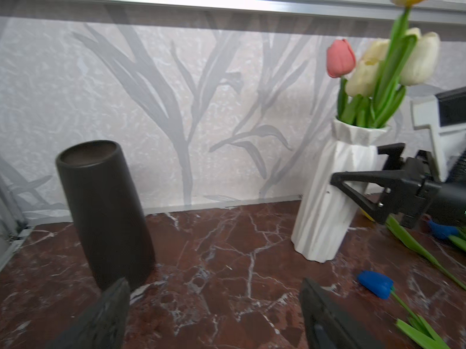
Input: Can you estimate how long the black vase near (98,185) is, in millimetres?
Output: Somewhere around 221 mm.
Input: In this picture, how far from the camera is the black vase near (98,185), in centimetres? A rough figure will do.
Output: Its depth is about 23 cm.
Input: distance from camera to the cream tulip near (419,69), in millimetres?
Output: Depth: 210 mm.
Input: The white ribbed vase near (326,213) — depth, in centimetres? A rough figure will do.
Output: Around 32 cm.
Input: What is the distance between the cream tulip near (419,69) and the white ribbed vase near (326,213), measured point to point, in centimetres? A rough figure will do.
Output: They're about 20 cm apart.
